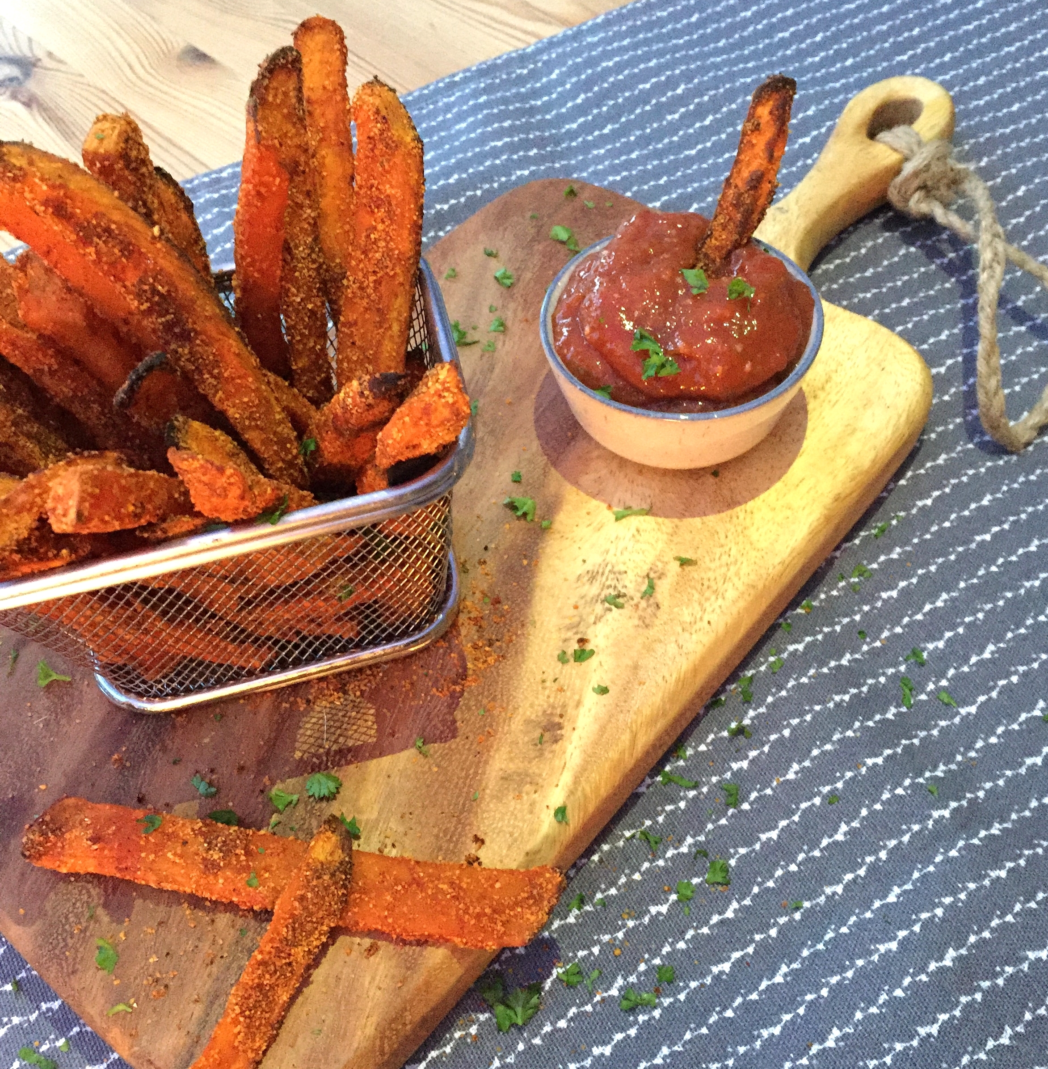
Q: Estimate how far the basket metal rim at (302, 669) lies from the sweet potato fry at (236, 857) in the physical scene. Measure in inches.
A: I get 2 in.
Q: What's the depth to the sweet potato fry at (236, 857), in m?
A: It's 0.26 m away.
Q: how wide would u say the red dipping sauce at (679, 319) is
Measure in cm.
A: About 6 cm, judging by the image.
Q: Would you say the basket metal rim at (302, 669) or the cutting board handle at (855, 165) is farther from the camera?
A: It would be the cutting board handle.
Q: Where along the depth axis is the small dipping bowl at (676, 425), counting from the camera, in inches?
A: Approximately 11 in.
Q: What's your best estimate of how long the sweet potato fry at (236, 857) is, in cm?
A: It's about 11 cm long.
